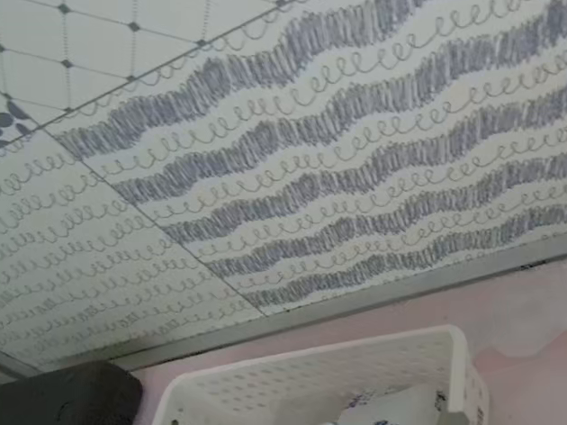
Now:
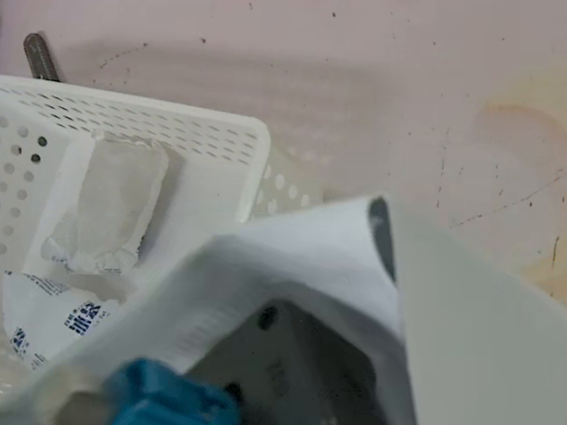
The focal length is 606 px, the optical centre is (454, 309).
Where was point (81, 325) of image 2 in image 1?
out of view
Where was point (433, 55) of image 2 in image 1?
out of view
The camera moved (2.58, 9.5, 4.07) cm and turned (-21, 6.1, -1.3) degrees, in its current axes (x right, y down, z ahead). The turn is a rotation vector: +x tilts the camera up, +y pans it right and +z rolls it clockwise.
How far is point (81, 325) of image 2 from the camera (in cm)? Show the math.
Match in image 1: out of view, so can't triangulate
Depth ~ 47.3 cm
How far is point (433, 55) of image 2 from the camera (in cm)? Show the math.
Match in image 1: out of view, so can't triangulate
Depth ~ 41.9 cm
